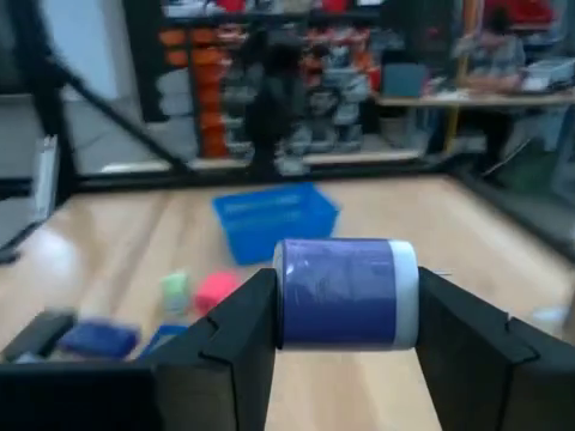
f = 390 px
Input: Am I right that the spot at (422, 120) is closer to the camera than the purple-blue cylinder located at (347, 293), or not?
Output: no
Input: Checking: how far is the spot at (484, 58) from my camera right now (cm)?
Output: approx. 239.1 centimeters
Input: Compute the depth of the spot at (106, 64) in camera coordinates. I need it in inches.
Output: approx. 170.4 inches
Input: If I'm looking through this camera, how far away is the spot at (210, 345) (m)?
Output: approx. 0.063 meters
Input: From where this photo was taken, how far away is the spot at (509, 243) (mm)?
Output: approx. 510 millimeters
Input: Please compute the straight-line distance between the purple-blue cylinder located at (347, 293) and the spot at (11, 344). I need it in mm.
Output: approx. 381 millimeters
